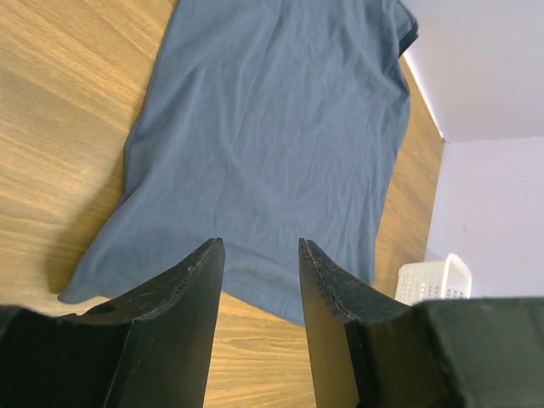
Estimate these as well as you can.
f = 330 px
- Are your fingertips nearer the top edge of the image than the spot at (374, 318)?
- Yep
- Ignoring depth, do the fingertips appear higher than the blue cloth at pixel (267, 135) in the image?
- Nope
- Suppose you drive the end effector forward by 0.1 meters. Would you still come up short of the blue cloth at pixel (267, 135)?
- Yep
